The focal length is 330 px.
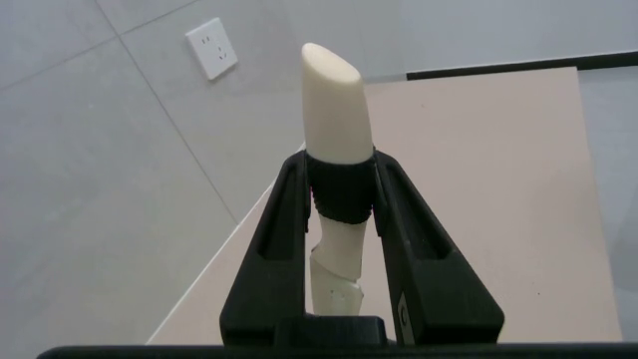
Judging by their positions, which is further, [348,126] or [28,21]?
[28,21]

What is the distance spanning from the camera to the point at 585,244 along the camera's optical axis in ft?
1.47

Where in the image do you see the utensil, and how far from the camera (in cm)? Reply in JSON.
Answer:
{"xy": [334, 100], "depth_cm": 8.9}

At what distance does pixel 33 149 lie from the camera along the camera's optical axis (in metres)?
0.39

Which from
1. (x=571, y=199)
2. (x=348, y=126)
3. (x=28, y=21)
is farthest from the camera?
(x=571, y=199)

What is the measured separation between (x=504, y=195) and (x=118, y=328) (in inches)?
25.99

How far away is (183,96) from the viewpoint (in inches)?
22.47

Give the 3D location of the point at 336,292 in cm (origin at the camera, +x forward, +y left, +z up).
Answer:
(14.4, -0.8, -5.0)

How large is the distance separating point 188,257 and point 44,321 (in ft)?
0.71

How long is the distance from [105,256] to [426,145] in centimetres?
64.3

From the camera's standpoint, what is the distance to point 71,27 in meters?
0.41

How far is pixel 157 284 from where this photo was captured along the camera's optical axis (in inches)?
20.88

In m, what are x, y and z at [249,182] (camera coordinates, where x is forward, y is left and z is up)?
(0.725, 0.154, -0.004)

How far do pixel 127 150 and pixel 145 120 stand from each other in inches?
2.24

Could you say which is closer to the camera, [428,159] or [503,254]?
[503,254]

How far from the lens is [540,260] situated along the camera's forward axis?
0.45 metres

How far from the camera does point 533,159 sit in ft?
2.05

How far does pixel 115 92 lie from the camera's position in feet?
1.53
